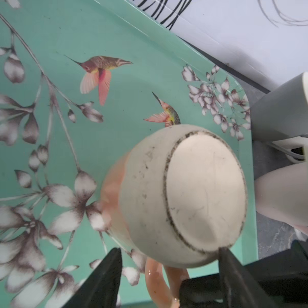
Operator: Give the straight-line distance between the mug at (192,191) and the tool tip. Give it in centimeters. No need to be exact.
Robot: About 3 centimeters straight-line.
